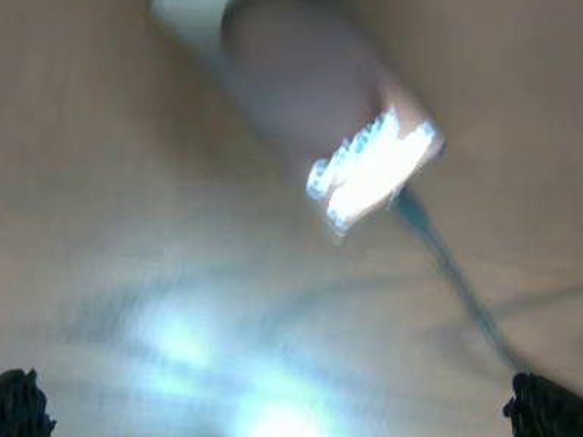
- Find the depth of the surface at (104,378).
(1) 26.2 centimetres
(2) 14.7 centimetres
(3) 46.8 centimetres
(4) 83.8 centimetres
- (1)
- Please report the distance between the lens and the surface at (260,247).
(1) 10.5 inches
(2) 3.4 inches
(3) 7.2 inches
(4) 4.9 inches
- (1)
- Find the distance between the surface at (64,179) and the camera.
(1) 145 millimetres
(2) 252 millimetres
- (2)
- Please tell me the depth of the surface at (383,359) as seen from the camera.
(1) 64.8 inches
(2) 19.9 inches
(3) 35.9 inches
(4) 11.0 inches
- (4)
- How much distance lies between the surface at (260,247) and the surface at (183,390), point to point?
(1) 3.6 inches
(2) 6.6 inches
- (1)
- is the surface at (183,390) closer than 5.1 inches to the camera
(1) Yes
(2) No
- (2)
